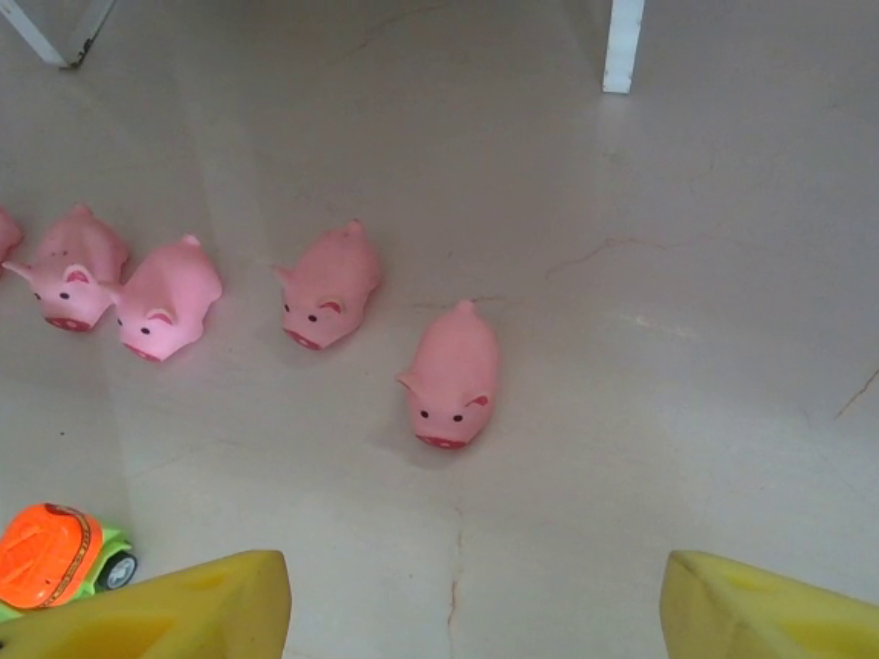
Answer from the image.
In the camera's view, should the gripper head right or left to get from the orange drum to the pink pig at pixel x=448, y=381?
right
After a quarter turn clockwise, is the orange drum above or below the pink pig?
above
Turn the image a quarter turn counterclockwise. Which of the orange drum or the pink pig would then be further left?
the pink pig
